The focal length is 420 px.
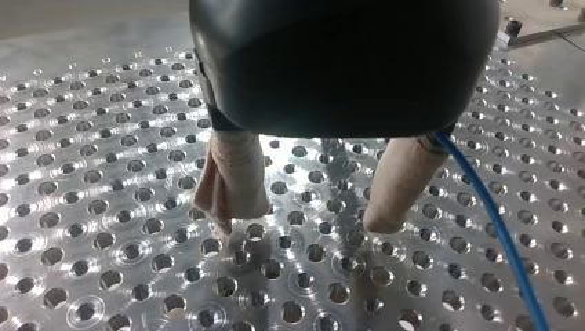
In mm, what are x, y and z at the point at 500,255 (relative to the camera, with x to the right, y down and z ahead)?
(88, 33, 182)

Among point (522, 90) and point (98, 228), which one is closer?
point (98, 228)

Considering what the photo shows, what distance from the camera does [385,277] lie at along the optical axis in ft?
0.564

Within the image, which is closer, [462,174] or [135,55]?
[462,174]

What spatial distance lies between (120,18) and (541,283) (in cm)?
31.2

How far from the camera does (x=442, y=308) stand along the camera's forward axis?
0.538 ft

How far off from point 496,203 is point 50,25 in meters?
0.311

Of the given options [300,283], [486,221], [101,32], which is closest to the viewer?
[300,283]

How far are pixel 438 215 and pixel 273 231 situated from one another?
3.02 inches

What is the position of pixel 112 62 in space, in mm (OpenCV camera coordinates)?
(-118, -74, 269)

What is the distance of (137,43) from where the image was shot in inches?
11.28

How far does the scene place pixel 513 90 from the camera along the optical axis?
270 millimetres

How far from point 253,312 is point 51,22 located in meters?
0.267

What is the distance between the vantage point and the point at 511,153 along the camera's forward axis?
0.228 meters

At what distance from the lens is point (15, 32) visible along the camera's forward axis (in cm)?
28.9

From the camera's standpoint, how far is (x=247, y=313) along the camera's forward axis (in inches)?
6.25

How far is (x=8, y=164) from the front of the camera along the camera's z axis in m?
0.204

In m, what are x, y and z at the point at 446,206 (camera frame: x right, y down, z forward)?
(0.071, 0.013, 0.200)

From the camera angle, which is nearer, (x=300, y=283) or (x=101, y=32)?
(x=300, y=283)

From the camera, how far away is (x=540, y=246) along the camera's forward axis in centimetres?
18.7

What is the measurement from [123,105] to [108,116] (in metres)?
0.012

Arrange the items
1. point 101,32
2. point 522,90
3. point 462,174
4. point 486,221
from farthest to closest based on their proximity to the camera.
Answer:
point 101,32 > point 522,90 > point 462,174 > point 486,221

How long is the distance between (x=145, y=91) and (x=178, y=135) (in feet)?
0.151
